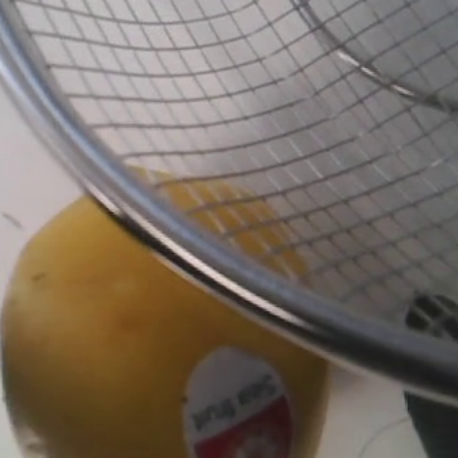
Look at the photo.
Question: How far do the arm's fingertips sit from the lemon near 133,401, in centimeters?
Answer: roughly 3.1 centimeters

